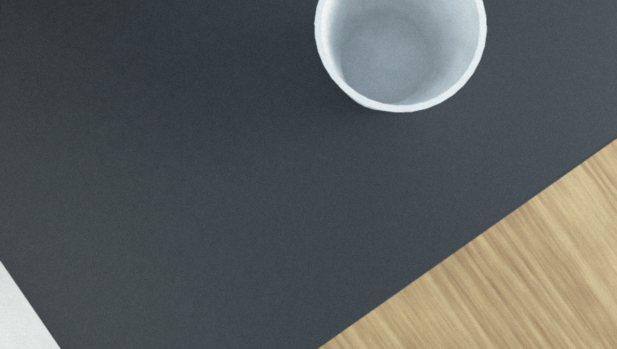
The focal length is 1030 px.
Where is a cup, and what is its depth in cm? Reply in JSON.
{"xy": [400, 49], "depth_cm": 58.4}
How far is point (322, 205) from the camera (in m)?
0.585
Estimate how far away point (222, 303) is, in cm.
58.2
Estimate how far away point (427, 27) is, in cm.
56.8
